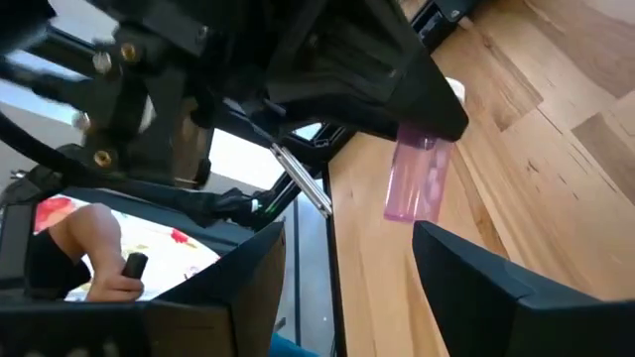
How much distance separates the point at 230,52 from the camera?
0.131 m

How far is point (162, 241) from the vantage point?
2204 mm

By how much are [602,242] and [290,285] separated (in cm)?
215.2

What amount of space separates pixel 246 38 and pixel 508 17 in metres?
0.339

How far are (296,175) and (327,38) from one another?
1.372 ft

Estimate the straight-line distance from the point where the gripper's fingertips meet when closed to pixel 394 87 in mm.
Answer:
62

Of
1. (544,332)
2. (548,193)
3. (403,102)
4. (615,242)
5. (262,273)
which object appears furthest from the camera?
(548,193)

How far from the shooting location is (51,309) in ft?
0.113

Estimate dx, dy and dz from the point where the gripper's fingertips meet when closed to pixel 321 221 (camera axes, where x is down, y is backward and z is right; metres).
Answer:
(0.053, -0.443, -0.014)

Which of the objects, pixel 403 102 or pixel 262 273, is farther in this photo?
pixel 403 102

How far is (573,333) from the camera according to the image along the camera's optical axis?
1.85 inches

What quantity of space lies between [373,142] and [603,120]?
11.21 inches

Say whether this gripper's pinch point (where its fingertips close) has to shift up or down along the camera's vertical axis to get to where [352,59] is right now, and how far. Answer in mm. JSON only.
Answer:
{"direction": "up", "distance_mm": 67}

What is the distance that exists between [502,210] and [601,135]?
90mm

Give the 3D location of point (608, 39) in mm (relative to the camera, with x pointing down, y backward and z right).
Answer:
(-111, -253, 226)

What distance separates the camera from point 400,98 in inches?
5.10

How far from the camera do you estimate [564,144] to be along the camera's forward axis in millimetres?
256

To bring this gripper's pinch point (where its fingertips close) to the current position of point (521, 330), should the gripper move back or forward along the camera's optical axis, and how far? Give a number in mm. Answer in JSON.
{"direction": "back", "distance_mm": 51}

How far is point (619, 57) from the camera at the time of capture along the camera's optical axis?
24.3 cm

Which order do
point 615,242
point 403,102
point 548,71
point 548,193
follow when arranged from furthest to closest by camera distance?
point 548,71 > point 548,193 > point 615,242 > point 403,102

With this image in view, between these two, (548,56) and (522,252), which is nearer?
(522,252)

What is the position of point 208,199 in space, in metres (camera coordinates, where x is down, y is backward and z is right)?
(0.042, -0.669, -0.239)

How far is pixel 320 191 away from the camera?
54.0 centimetres

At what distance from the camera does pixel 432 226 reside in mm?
101

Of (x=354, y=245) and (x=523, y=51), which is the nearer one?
(x=523, y=51)

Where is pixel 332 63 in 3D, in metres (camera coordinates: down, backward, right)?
(-0.047, -0.131, 0.004)
